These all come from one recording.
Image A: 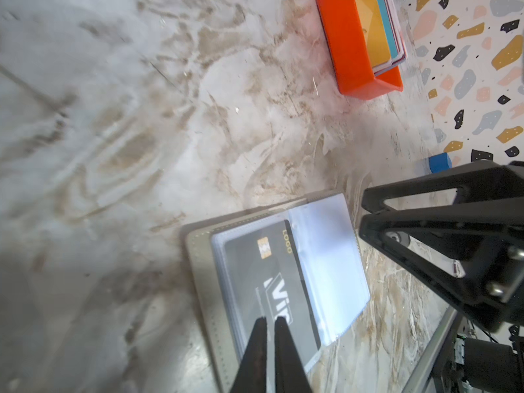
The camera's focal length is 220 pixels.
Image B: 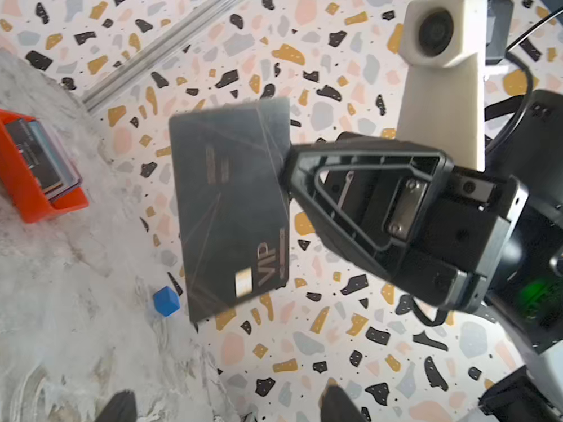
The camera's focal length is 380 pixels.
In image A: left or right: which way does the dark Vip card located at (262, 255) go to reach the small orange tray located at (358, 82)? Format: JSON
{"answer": "right"}
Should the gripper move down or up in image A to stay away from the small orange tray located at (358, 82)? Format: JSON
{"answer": "down"}
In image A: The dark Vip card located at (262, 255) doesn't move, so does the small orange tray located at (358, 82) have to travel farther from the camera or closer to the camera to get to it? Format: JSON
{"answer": "closer"}
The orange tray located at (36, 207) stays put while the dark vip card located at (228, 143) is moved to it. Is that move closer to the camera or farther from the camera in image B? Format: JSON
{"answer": "farther"}
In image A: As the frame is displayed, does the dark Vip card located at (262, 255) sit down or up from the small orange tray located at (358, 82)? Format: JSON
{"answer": "down"}
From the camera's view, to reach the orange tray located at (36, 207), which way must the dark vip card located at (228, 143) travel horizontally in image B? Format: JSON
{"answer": "left"}
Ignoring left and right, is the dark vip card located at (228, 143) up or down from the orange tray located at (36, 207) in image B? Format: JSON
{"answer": "up"}
